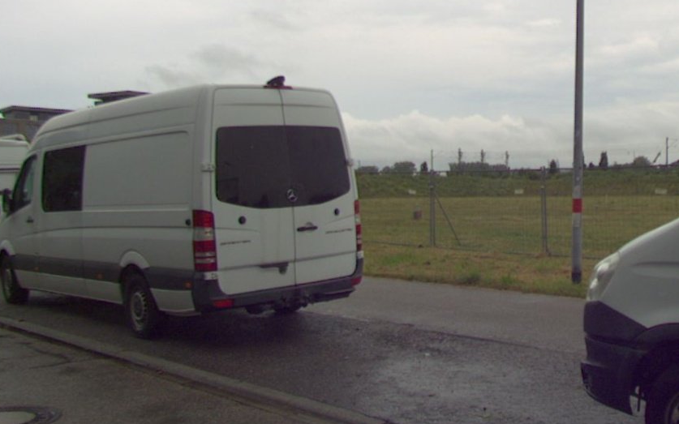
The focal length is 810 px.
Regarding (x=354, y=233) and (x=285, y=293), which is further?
(x=354, y=233)

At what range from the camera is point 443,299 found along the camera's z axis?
35.6 ft

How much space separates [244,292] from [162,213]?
1.19m

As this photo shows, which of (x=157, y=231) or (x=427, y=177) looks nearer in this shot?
(x=157, y=231)

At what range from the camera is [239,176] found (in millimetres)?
8248

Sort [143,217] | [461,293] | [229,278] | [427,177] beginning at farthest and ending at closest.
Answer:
[427,177], [461,293], [143,217], [229,278]

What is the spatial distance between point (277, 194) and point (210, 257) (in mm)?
868

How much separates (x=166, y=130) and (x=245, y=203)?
112 centimetres

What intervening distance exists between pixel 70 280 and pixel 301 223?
11.6 ft

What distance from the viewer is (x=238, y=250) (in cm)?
818

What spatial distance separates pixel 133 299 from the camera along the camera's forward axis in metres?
9.32

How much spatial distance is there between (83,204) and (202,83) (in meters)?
2.82

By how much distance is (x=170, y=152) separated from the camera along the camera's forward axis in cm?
856

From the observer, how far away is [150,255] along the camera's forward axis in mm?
8818

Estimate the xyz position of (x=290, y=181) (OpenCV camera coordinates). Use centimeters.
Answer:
(-47, -31, 854)

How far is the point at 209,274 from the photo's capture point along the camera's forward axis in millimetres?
8081

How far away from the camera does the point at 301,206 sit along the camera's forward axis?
338 inches

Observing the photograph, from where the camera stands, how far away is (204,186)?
8.06 metres

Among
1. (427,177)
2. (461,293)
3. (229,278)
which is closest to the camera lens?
(229,278)

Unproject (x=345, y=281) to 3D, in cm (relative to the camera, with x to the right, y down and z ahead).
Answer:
(10, 73, 886)

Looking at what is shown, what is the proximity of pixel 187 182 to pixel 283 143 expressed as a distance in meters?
1.04

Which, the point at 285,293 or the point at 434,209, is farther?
the point at 434,209

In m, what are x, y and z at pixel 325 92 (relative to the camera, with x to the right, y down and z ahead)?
(-0.13, -1.27, 8.96)
